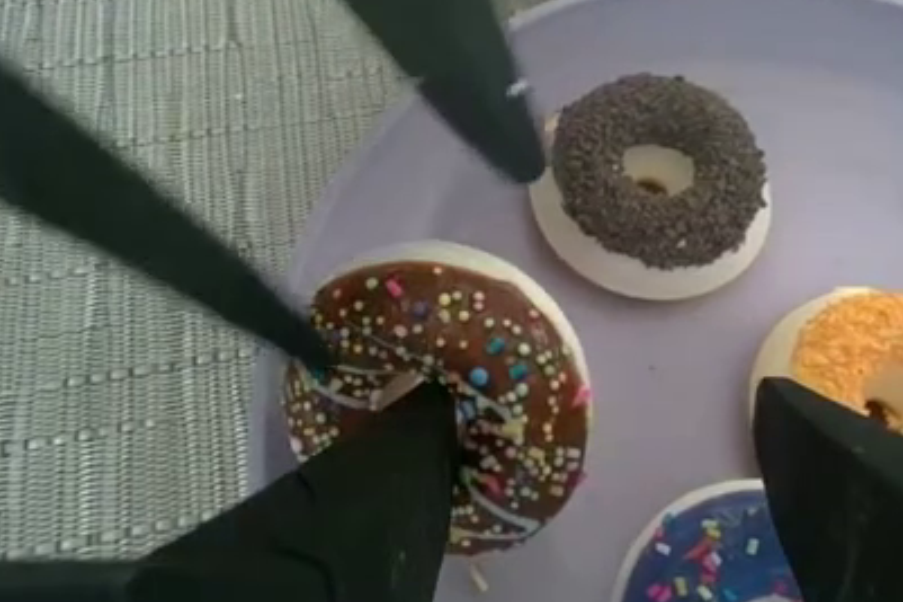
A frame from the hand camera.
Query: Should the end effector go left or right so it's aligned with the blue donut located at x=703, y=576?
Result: I'm going with right.
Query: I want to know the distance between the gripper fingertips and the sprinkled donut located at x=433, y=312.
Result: Distance is 3.0 centimeters.
